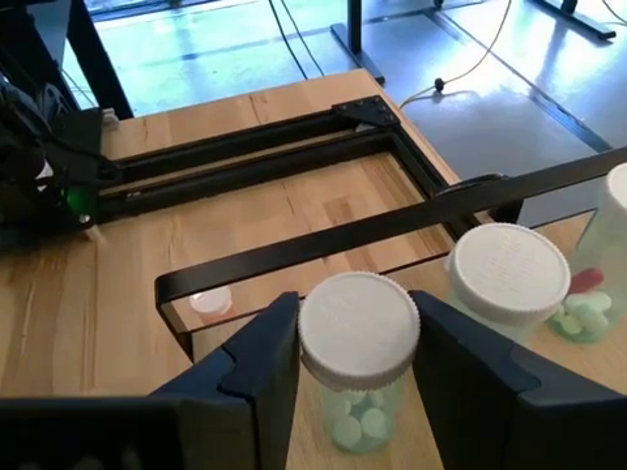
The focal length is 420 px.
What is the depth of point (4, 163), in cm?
34.6
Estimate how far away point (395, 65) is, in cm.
239.4
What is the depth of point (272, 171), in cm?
44.2
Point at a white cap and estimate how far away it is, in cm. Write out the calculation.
Pixel: (358, 313)
Edges: (358, 272), (358, 389)
Size in the image = 389 - 272 = 117 px
True size ≈ 2.6 cm
Depth = focal length × true size / size in the image = 420 × 2.6 / 117 = 9.3 cm
